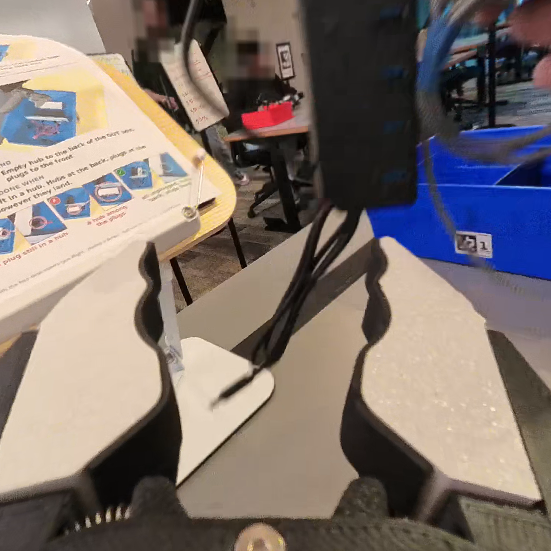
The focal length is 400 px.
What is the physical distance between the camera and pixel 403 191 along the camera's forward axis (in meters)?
0.186

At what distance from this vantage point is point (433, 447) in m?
0.066

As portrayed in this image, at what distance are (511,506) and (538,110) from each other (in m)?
4.967

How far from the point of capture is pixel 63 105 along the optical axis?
1.124 feet

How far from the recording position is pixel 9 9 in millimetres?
3581

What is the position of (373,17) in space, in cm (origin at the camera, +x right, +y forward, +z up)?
(3.9, 16.3, 10.4)

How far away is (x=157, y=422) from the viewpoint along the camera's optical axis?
0.069 meters

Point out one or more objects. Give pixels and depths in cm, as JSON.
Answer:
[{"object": "black hub", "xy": [359, 11], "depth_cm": 16.2}]

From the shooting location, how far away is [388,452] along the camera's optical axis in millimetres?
67

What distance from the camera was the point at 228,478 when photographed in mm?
303

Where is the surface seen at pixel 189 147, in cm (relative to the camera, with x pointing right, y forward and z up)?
(-8.4, 38.1, 12.2)

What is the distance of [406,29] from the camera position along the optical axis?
0.538 ft
